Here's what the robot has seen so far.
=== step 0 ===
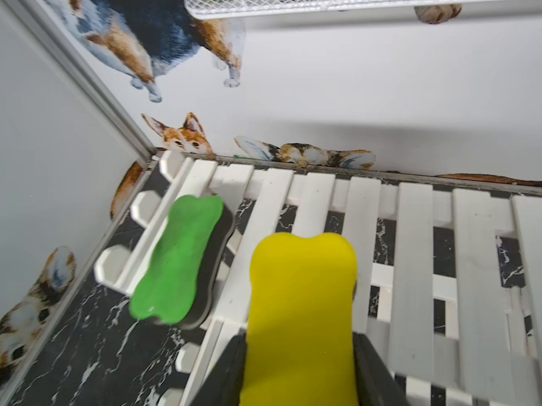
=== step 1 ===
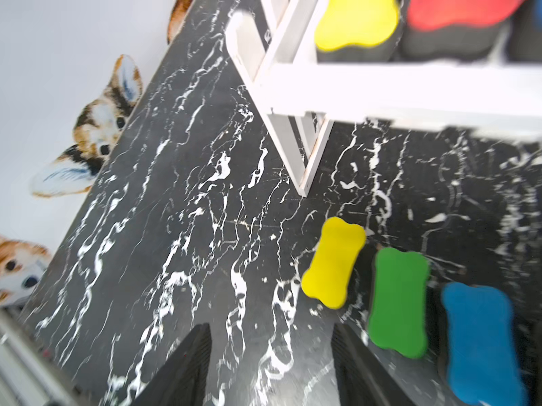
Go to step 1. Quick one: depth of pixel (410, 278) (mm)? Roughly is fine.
179 millimeters
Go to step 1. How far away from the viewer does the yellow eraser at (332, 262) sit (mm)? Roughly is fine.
203 millimeters
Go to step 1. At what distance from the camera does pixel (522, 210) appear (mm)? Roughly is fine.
187 millimeters
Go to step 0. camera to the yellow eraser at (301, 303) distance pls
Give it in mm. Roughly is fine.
92 millimeters
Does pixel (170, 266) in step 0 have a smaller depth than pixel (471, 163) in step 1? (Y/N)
Y
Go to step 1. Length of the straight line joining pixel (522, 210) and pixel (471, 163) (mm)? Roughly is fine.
51 millimeters
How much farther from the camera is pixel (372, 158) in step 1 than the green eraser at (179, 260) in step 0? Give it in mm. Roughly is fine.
80 millimeters
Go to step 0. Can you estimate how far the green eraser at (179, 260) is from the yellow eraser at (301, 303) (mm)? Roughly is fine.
95 millimeters
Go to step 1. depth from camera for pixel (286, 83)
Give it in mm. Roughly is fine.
122 millimeters
